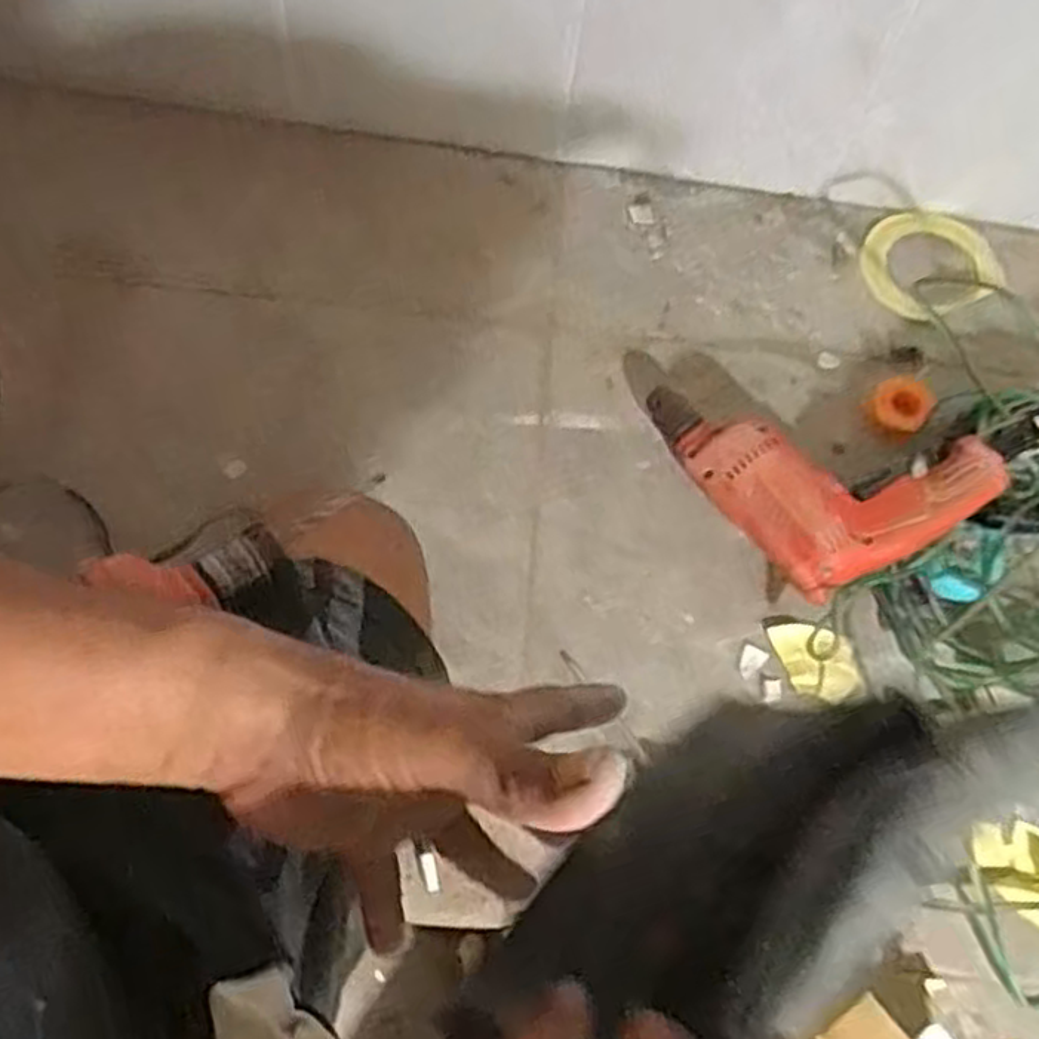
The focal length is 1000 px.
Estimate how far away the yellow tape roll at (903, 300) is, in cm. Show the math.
Edges: (858, 269), (1004, 270)
True size ≈ 13.5 cm
Size in pixels = √((1004 − 858)² + (270 − 269)²) = 146 px
Distance from the camera = focal length × true size ÷ size in pixels = 1000 × 13.5 ÷ 146 = 92.5 cm
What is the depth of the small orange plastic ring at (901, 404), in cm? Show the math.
Edges: (867, 404), (935, 404)
True size ≈ 5.8 cm
Size in pixels = 935 − 867 = 68 px
Distance from the camera = focal length × true size ÷ size in pixels = 1000 × 5.8 ÷ 68 = 85.3 cm
